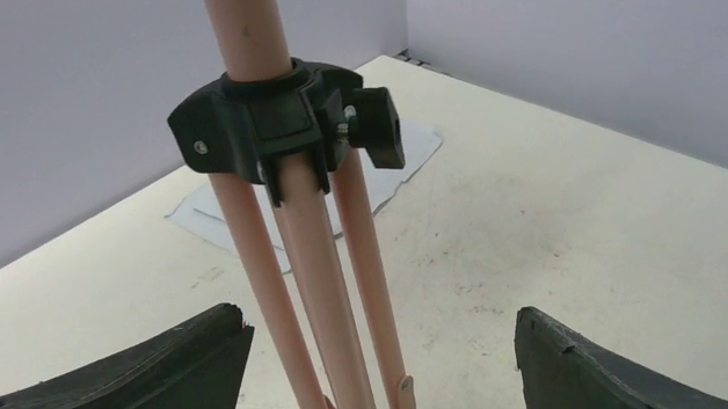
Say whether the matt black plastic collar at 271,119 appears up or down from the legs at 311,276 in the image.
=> up
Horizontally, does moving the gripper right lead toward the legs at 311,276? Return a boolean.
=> false
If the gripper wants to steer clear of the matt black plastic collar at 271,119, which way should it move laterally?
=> right
